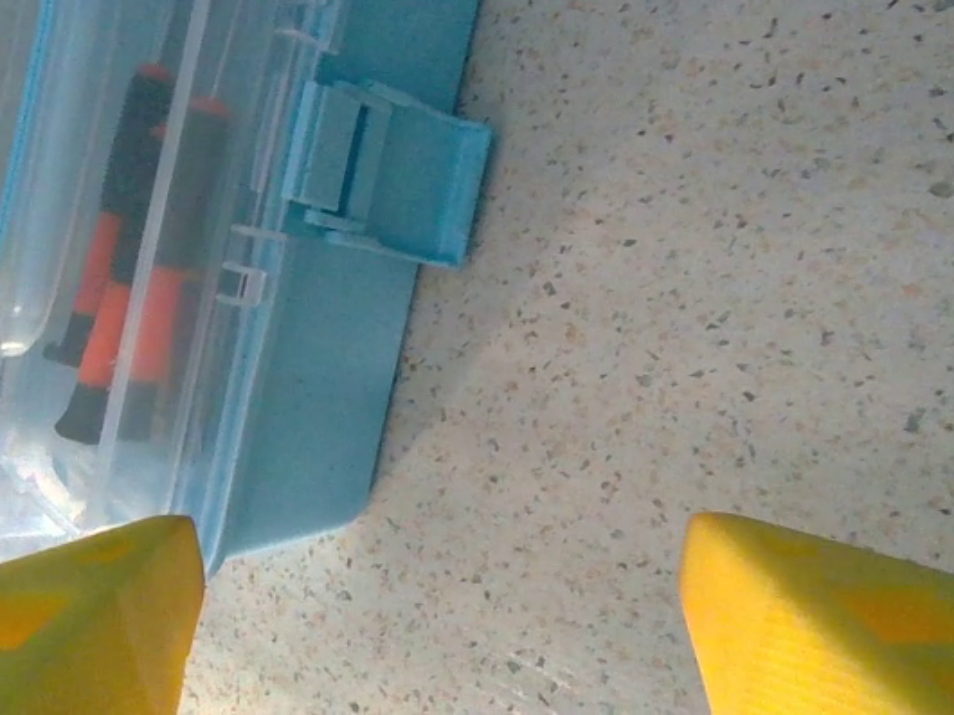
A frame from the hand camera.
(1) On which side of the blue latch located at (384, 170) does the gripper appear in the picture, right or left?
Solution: right
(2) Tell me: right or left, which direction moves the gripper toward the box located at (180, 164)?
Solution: left
